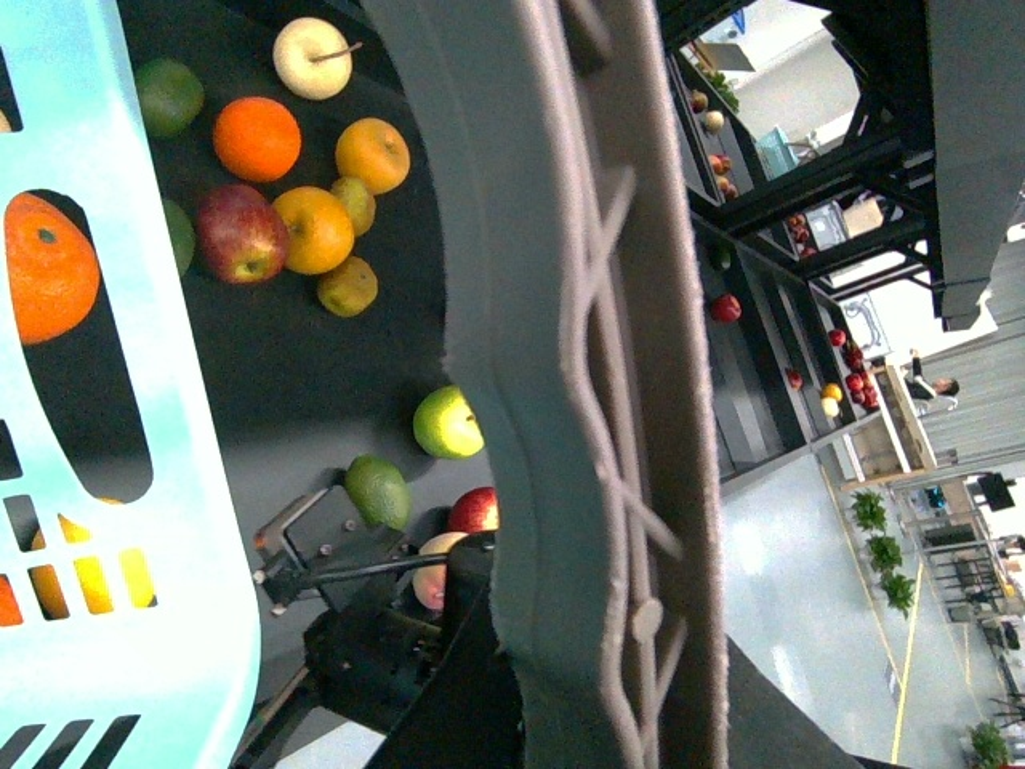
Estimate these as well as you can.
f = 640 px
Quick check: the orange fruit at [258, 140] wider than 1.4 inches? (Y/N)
Y

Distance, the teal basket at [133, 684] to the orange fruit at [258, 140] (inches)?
19.5 inches

